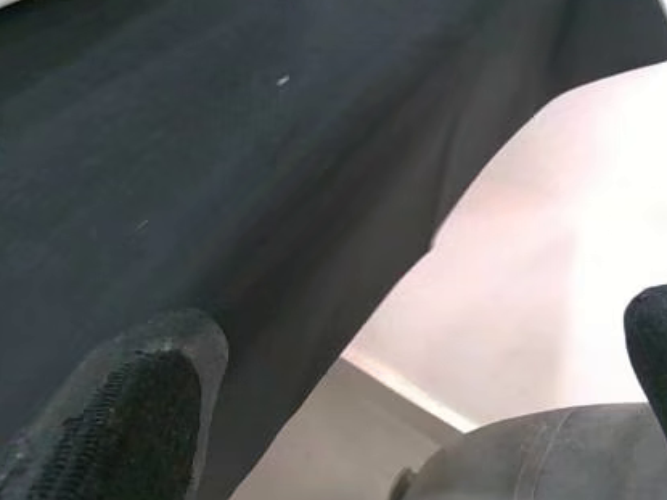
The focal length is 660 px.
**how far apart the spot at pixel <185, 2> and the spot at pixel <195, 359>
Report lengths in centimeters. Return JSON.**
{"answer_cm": 18.0}

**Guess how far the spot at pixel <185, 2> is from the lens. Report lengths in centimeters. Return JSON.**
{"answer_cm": 23.4}

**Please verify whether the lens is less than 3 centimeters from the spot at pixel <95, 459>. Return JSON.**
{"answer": false}

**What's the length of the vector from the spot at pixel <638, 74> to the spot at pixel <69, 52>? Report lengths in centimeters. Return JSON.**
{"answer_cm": 37.4}

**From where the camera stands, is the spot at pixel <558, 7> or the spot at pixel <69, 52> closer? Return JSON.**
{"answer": "spot at pixel <69, 52>"}

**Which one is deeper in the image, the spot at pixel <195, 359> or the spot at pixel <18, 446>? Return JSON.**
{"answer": "spot at pixel <195, 359>"}

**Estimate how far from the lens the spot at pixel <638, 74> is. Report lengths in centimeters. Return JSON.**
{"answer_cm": 43.3}

